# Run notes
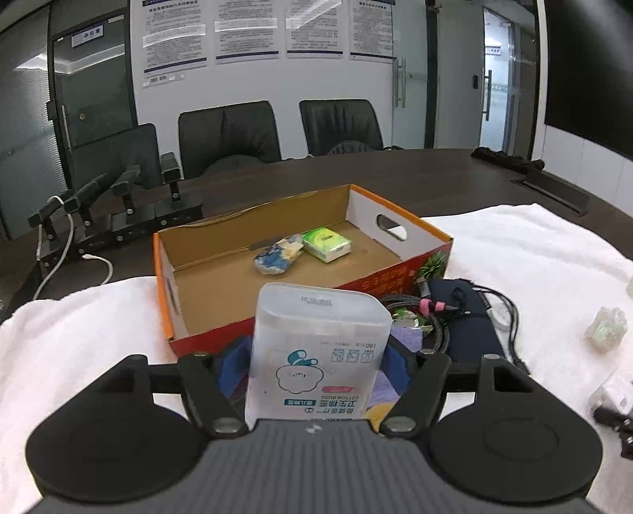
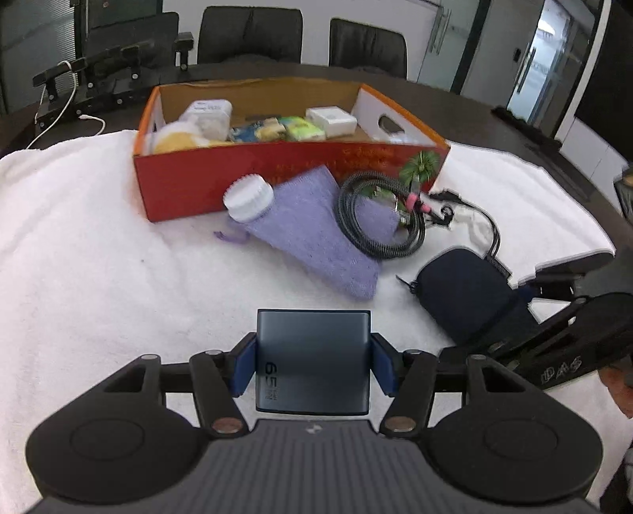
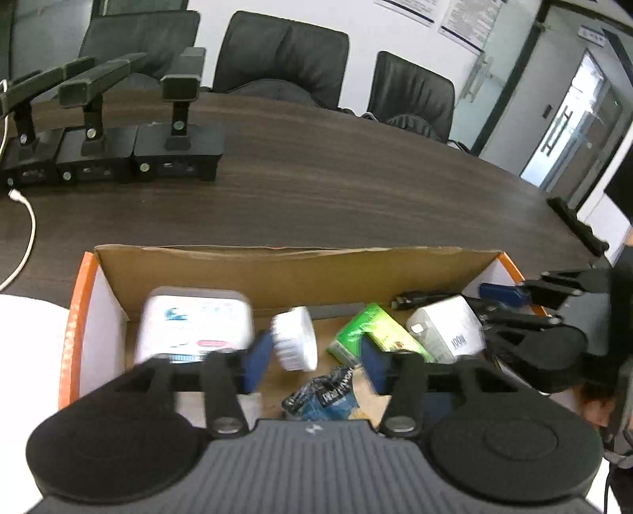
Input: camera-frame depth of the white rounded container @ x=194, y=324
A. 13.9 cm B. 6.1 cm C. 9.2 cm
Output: A
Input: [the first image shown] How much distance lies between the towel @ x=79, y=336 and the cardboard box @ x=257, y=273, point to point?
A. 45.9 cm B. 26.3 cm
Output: B
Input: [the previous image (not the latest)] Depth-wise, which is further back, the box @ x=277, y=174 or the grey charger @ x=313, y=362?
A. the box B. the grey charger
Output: A
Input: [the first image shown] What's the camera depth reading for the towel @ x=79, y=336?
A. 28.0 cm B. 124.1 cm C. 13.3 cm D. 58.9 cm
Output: A
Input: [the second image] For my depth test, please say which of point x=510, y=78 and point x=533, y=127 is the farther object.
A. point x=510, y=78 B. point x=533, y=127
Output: A
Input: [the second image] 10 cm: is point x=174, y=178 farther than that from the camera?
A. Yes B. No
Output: A
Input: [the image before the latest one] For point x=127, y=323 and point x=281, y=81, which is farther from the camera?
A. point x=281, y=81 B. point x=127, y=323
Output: A
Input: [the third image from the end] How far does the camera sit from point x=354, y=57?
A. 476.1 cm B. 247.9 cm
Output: B
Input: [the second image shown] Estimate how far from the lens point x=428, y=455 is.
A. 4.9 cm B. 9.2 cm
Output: A
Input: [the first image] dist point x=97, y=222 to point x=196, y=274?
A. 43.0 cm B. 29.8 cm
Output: B
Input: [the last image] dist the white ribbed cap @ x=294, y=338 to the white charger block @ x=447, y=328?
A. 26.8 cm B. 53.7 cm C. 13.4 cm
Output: C
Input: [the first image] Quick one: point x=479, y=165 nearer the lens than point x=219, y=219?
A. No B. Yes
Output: A
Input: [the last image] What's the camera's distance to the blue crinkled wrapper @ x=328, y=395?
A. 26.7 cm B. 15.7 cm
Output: B
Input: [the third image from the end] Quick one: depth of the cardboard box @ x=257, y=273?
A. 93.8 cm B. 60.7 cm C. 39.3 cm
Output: C
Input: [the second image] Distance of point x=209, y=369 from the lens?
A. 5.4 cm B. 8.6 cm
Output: B
